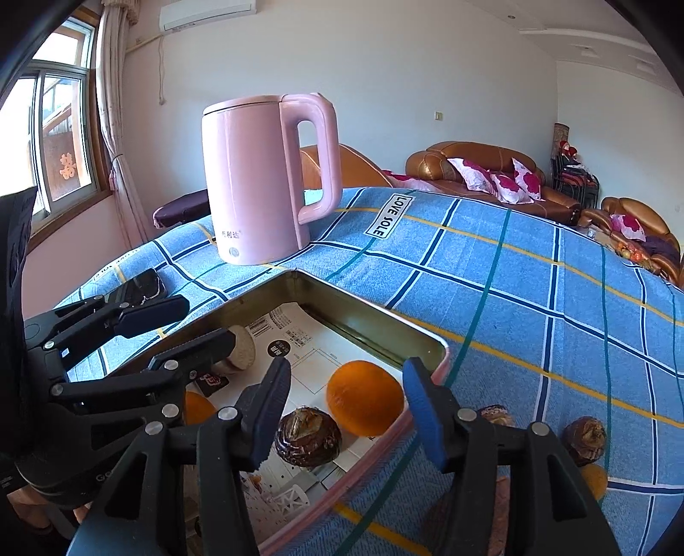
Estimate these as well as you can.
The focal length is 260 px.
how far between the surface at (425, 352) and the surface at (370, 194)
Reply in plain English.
11.9 in
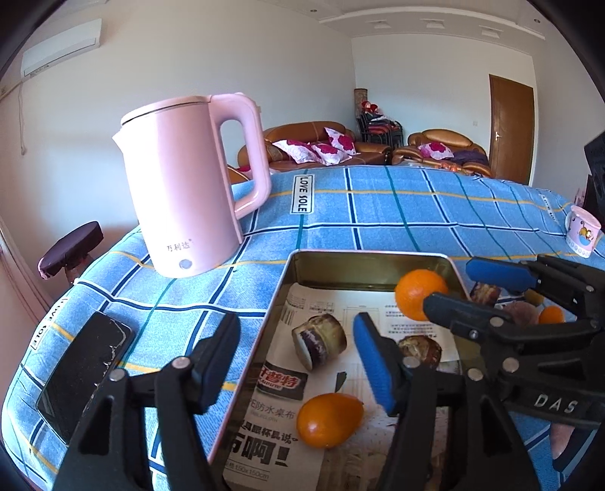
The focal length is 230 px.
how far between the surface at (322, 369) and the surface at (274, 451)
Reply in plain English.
2.8 in
